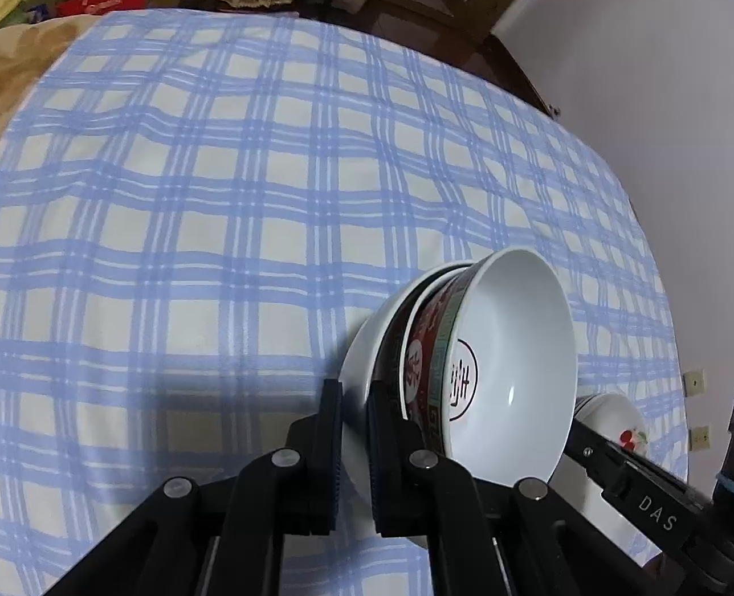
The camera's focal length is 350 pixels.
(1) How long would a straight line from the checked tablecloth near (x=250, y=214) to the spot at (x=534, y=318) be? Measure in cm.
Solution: 17.4
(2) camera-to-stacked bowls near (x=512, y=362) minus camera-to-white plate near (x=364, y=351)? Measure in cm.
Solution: 5.3
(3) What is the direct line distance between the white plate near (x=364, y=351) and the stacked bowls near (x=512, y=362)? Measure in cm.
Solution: 9.7
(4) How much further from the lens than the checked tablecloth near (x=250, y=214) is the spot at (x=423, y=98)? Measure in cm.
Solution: 10.4
